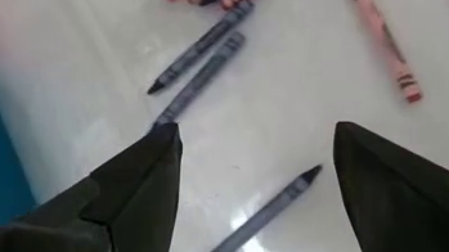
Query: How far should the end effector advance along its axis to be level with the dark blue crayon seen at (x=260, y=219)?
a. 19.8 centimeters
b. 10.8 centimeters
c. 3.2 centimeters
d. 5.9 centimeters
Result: b.
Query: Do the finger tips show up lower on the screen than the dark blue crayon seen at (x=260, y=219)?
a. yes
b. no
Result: b.
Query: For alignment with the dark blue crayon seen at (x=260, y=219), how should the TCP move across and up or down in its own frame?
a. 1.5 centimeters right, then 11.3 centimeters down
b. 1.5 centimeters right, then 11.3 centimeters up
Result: a.
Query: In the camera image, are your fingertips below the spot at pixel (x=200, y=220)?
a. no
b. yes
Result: a.
